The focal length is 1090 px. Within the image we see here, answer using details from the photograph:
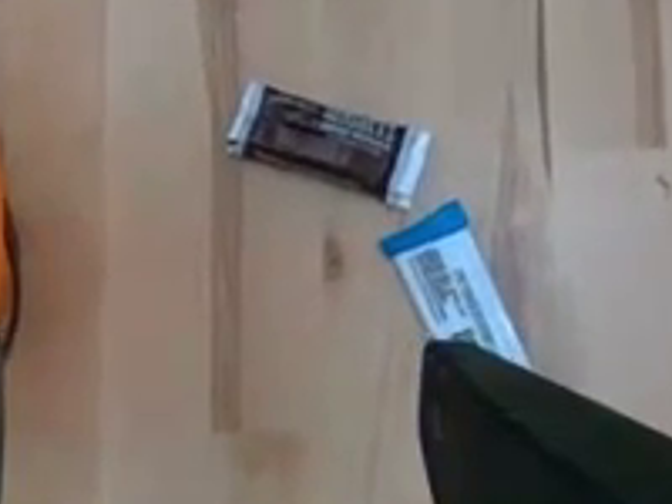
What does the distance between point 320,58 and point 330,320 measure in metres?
0.11

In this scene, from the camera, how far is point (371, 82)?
45.0cm

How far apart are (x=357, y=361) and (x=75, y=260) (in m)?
0.12

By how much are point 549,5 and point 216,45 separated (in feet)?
0.44

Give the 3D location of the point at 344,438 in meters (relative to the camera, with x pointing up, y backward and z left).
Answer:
(-0.073, -0.439, -0.001)

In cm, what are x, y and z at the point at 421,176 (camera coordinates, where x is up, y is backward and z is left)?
(3.0, -44.7, -3.2)

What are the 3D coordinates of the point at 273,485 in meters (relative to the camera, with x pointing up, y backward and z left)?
(-0.092, -0.437, 0.026)

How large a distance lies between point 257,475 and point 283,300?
7.0cm

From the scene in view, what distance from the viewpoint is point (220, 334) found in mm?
440

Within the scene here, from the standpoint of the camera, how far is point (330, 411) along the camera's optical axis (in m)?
0.44

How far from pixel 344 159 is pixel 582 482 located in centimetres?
36.0

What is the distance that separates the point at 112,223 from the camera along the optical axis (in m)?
0.44

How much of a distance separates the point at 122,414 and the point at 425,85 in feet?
0.59

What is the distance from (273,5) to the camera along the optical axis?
450 millimetres

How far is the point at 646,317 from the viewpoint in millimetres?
448

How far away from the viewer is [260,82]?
448 mm

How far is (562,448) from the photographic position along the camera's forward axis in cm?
8.6

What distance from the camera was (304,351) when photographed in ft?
1.45
